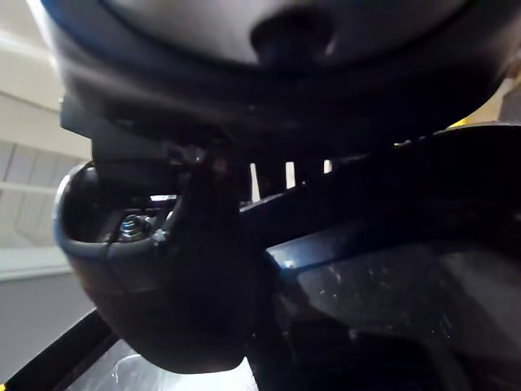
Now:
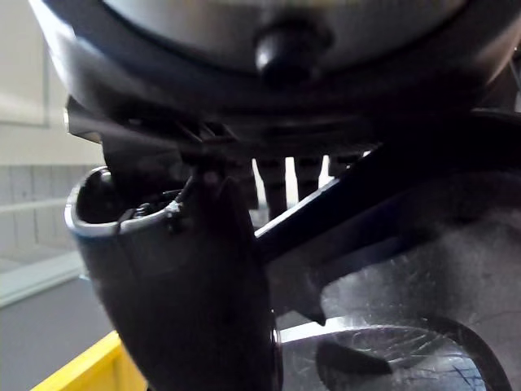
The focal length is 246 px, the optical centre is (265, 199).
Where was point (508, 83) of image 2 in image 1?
out of view
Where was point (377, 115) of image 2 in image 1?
on the gripper
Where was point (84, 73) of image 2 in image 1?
moved
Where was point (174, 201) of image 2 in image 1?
moved
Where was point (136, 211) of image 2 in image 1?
on the gripper
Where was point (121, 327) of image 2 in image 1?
on the gripper
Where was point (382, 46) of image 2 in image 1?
on the gripper
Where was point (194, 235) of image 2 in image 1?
on the gripper
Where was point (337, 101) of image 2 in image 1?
on the gripper
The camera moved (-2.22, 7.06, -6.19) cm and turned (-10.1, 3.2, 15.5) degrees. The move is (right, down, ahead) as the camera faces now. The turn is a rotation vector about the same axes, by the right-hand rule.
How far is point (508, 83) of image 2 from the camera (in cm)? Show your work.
Same point in image 1: out of view, so can't triangulate
Depth: about 7.1 cm
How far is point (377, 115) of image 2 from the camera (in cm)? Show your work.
Same point in image 1: it moves with the camera, so can't triangulate
Depth: about 5.8 cm
